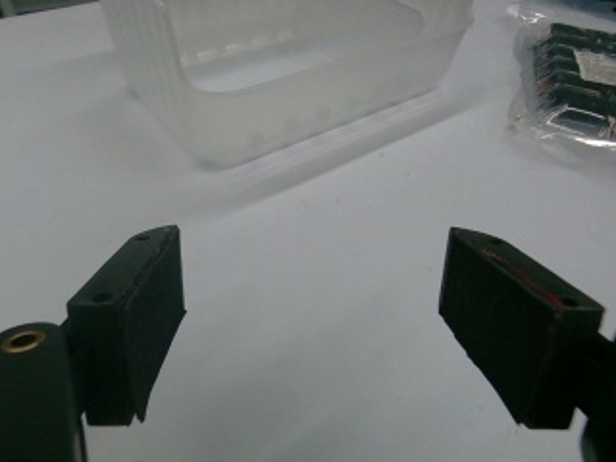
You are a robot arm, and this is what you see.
Q: Determine whether the spot at pixel [543, 197] is positioned farther from the camera than the spot at pixel [120, 193]. Reply YES or NO.
A: YES.
Q: Which is further into the scene, the spot at pixel [278, 179] or the spot at pixel [149, 355]?
A: The spot at pixel [278, 179].
Q: So how far is the spot at pixel [149, 355] from the spot at pixel [278, 179]?
A: 17.7 cm.
Q: From where this photo was taken, how far away is the spot at pixel [112, 85]?
A: 28.9 cm.
Q: How far does the spot at pixel [74, 112] lie from the point of view of this shot?
A: 26.3 cm.
